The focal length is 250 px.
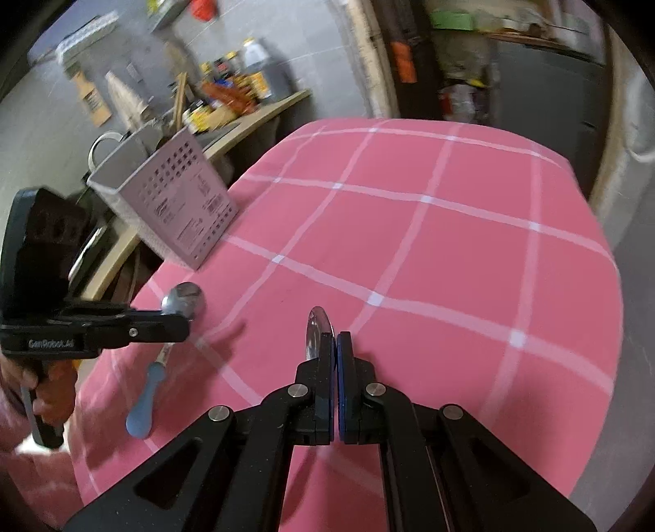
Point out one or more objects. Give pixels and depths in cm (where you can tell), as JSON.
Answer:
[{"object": "steel spoon", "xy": [317, 334]}, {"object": "cluttered shelf", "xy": [229, 102], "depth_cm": 60.2}]

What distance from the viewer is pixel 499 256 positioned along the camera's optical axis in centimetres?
15.4

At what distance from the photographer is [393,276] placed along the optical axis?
183 mm

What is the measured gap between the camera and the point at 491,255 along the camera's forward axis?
6.23 inches

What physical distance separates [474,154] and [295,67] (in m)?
0.696

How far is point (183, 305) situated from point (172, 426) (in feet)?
0.358

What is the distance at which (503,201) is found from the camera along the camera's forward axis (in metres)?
0.176

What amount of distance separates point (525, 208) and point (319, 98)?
0.744 meters

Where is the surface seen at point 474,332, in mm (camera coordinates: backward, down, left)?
(-128, 33, -85)

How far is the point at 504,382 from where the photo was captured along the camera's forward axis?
10.3 centimetres

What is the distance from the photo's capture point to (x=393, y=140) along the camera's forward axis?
267 millimetres

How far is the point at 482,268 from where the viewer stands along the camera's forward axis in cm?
15.5

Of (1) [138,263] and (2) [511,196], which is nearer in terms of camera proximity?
(2) [511,196]

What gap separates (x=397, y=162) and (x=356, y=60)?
0.530 m

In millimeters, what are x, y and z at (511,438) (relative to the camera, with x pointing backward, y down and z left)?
(-85, 86, -96)

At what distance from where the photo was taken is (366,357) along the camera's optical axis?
14.9 cm

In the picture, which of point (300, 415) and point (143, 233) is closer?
point (300, 415)

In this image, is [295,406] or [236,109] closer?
[295,406]
